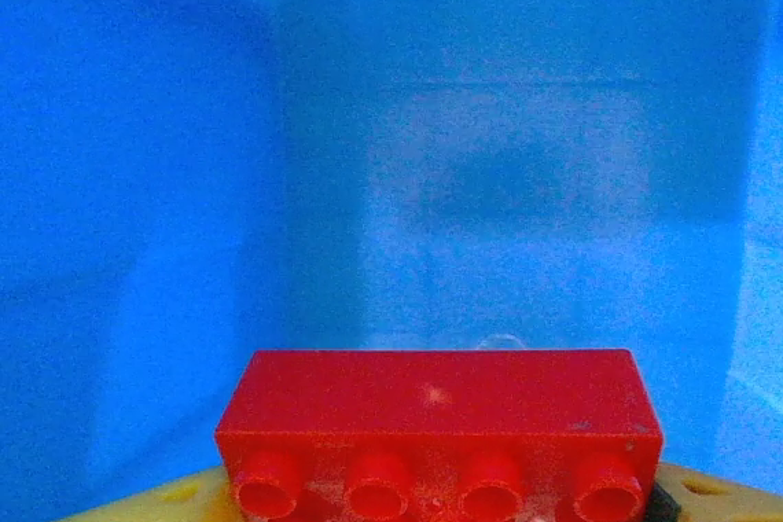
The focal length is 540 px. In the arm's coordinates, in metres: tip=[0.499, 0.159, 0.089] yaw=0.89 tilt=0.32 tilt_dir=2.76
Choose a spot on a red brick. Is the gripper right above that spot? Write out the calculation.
Red brick: pixel (440, 427)
Going straight down, the gripper lands at: (441, 495)
Error right in the image ≈ 0.002 m
Error up in the image ≈ 0.018 m
Image right, in the arm's axes = (cos(yaw), sin(yaw)) = (cos(0.89), sin(0.89)) = (0.629, 0.777)
Image up, in the arm's axes = (-sin(yaw), cos(yaw)) = (-0.777, 0.629)
Move = error right × image right + error up × image up = 0.002 × (0.629, 0.777) + 0.018 × (-0.777, 0.629) = (-0.013, 0.013) m
New position = tip + move = (0.499, 0.159) + (-0.013, 0.013) = (0.486, 0.172) m
Length of the move = √((-0.013)² + 0.013²) = 0.018 m
Lined up (within 0.02 m)? 0.018 < 0.02, so yes
